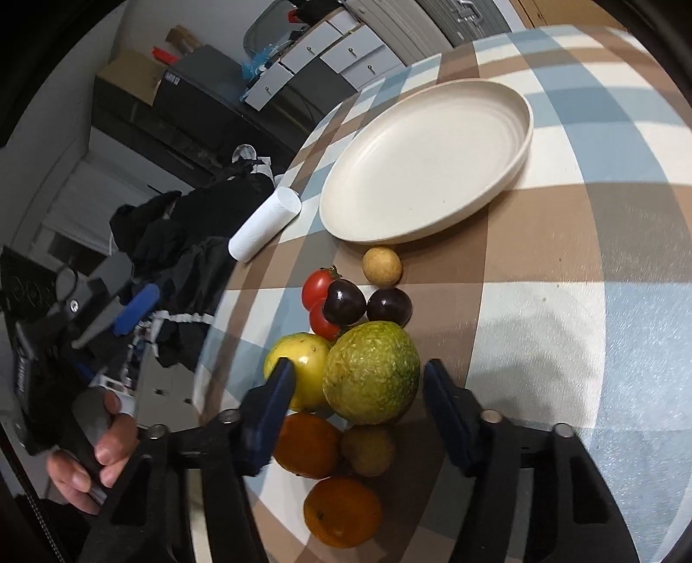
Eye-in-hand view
Distance from camera: which is greater, point x=523, y=432 or point x=426, y=384?
a: point x=523, y=432
b: point x=426, y=384
b
Distance from camera: which is greater, point x=339, y=136 or point x=225, y=153?
a: point x=225, y=153
b: point x=339, y=136
a
Distance from camera: which is greater, point x=163, y=160 or point x=562, y=379?
a: point x=562, y=379
b: point x=163, y=160
b
Please compute the straight-line distance between point x=523, y=432 and point x=163, y=160.
a: 0.713 meters
b: 0.346 meters
c: 3.042 meters
d: 1.473 meters
c
does point x=324, y=96 sit further than 3.5 meters away from the lens
a: Yes
b: No
b
Find the real distance, not the image one, between point x=426, y=384 and point x=225, y=153.
a: 3.695 meters
b: 8.532 meters
c: 2.431 meters
d: 5.615 meters
c
